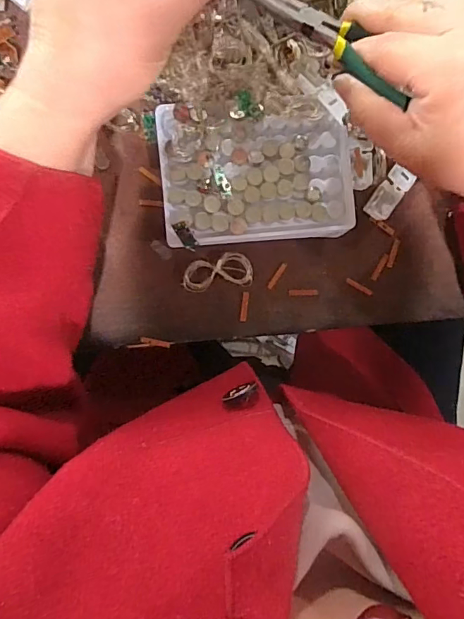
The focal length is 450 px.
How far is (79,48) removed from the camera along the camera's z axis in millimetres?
203

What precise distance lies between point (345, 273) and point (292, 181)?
3.20 inches

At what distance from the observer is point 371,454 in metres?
0.22

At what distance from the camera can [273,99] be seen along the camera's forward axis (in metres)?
0.29

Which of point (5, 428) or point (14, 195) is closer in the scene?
point (14, 195)

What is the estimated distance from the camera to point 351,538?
20.3 centimetres

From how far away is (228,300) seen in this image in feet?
1.11

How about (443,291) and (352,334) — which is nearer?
(443,291)

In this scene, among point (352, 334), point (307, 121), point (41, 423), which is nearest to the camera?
point (41, 423)

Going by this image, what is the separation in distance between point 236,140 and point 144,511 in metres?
0.24

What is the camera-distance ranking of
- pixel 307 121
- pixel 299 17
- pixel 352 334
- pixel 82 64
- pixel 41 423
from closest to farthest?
pixel 82 64 < pixel 299 17 < pixel 41 423 < pixel 307 121 < pixel 352 334

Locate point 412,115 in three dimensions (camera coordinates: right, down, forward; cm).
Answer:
(9.6, -10.2, 23.7)

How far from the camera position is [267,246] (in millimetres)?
335

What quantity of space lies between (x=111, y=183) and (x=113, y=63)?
13.6 centimetres

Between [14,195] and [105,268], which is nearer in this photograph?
[14,195]

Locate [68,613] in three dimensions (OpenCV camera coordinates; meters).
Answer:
(-0.062, 0.115, 0.176)

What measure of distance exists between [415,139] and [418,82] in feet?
0.09

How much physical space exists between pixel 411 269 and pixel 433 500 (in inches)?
7.59

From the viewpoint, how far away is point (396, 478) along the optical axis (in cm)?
21.0

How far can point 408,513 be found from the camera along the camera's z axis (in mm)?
199

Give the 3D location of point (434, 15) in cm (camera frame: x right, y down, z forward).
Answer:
(10.1, -14.5, 22.2)

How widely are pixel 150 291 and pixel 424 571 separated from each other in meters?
0.24

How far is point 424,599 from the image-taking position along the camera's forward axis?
0.18 m
